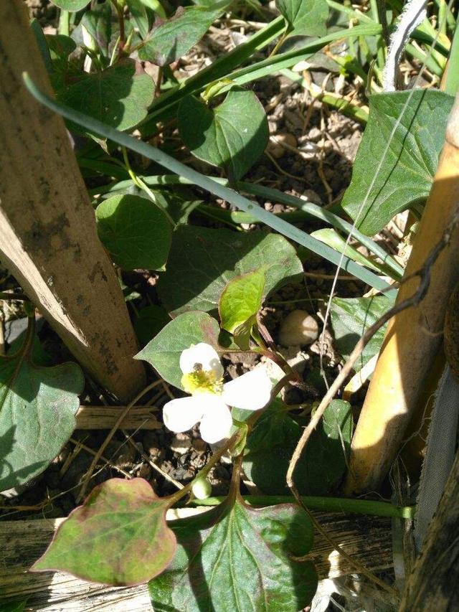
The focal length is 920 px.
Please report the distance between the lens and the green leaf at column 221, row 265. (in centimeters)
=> 30.8 cm from the camera.
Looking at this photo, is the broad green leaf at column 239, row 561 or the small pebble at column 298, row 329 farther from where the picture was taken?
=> The small pebble.
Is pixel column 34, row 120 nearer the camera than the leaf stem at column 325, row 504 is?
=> Yes.
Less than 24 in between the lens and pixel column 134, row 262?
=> Yes.
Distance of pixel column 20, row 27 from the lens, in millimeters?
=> Pixel column 20, row 27 sits about 206 mm away.
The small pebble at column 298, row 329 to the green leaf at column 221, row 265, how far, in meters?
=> They're about 0.043 m apart.
